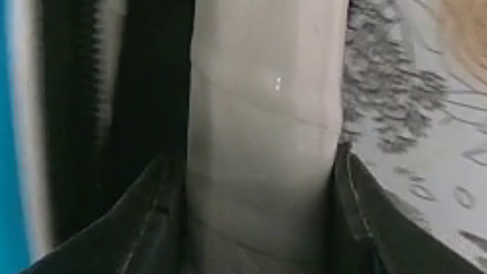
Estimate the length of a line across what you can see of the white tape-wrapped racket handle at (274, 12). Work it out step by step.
Physical size ≈ 2.5 cm
Edge pixels: (195, 8), (345, 16)
Apparent size = √((345 − 195)² + (16 − 8)²) = 150 px
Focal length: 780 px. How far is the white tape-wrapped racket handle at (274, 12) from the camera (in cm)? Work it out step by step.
Depth = focal length × physical size / apparent size = 780 × 2.5 / 150 = 13.0 cm
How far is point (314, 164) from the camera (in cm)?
13.0
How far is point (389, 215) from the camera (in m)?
0.109
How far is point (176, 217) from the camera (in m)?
0.115
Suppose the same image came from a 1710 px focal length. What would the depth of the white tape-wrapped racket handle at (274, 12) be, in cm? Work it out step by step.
Depth = focal length × physical size / apparent size = 1710 × 2.5 / 150 = 28.5 cm
